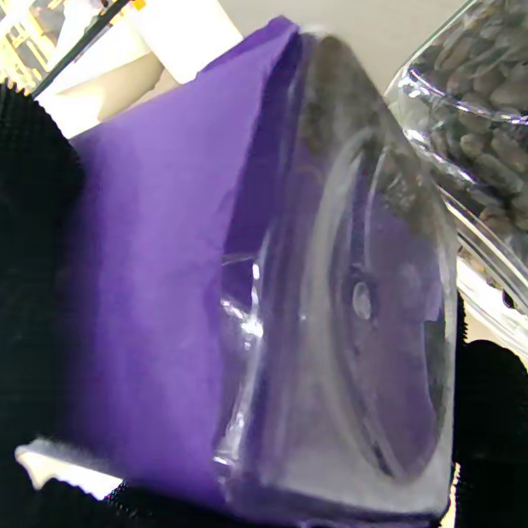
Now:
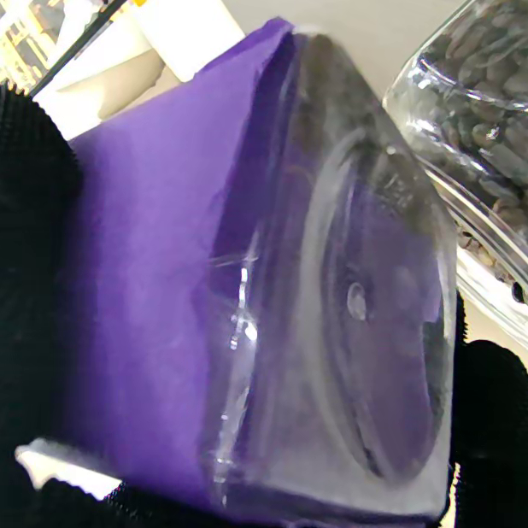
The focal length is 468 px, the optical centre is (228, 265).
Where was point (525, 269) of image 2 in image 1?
[511, 277]
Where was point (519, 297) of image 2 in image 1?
[509, 303]
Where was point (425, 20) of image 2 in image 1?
[421, 26]
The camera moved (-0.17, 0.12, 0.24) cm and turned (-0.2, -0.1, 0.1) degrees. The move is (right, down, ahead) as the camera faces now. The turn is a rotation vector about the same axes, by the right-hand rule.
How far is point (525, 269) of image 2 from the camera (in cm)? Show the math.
Same point in image 1: (511, 277)
Lens distortion: small
Corrected for the turn = (511, 277) rotated by (0.2, 0.1, -0.1) degrees = (512, 275)
Parallax in x = 512 - 525 = -13 px
Pixels from centre = 512 - 228 = 284 px
Depth = (focal length * move right - pixels from centre * move ahead) / parallax = (468 * (-0.17) - 284 * 0.24) / (-13) = (-79.56 - 68.16) / (-13) = -147.72 / (-13) = 11.4 cm
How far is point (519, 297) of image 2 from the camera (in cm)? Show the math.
Same point in image 1: (509, 303)
Lens distortion: small
Corrected for the turn = (509, 303) rotated by (0.2, 0.1, -0.1) degrees = (510, 301)
Parallax in x = 510 - 519 = -9 px, too small to triangulate
Estimated depth: about 15.4 cm
